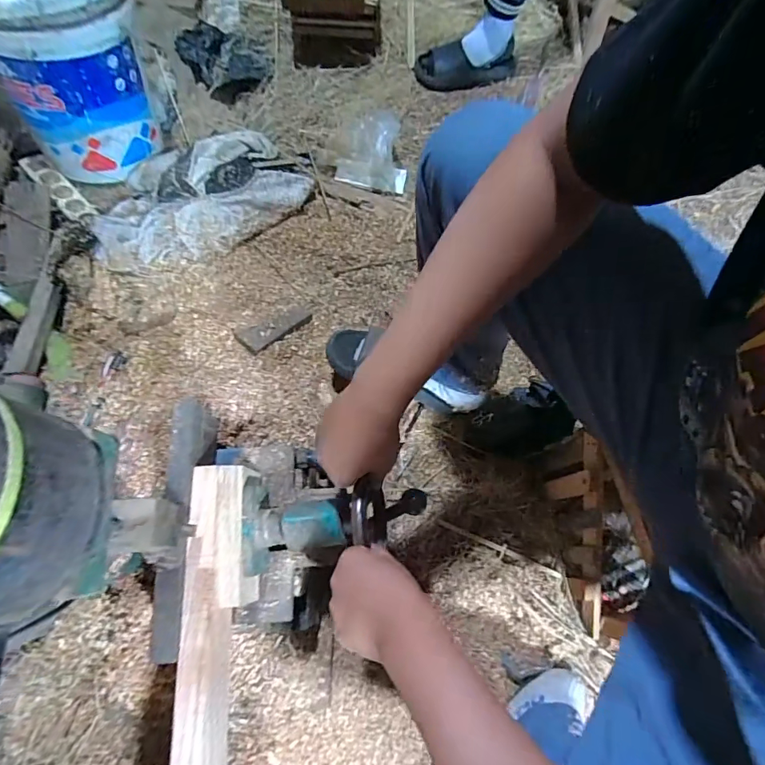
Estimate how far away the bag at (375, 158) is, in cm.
102.7
